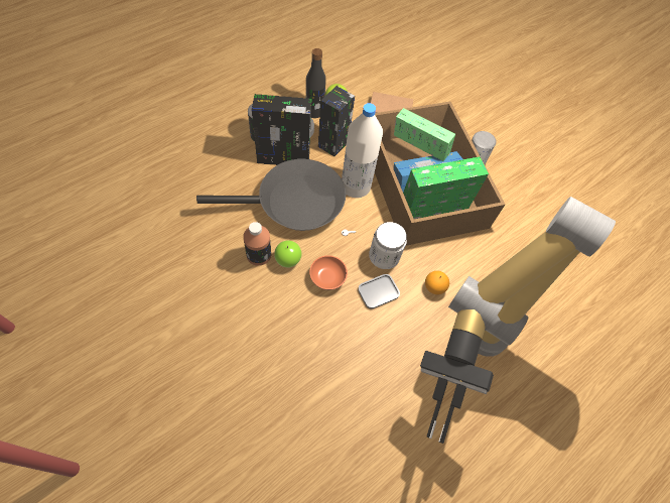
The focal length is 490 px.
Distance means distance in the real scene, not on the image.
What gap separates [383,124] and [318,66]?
0.829 feet

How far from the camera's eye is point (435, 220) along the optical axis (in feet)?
4.12

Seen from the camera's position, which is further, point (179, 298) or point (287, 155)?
point (287, 155)

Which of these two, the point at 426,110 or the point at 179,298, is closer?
the point at 179,298

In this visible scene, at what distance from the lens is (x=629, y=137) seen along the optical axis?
62.77 inches

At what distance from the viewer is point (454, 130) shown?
4.747ft

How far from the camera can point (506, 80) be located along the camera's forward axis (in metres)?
1.69

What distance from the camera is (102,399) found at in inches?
43.09

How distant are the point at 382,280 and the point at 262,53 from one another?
93.7cm

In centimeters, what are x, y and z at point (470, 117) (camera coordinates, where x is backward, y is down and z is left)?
(-159.2, -43.7, -43.9)

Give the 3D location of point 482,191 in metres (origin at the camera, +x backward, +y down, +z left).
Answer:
(-1.367, -0.169, -0.408)

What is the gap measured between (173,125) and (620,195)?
1.37m

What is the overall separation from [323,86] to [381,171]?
1.045 ft

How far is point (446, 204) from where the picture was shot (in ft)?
4.42

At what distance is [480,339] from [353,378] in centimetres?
32.4

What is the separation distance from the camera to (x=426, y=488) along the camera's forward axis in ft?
3.48

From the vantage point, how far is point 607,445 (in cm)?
112.9

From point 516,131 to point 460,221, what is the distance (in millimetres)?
481

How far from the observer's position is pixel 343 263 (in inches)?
49.93

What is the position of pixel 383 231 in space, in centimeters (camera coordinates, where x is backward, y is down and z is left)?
(-122.5, -5.1, -12.0)
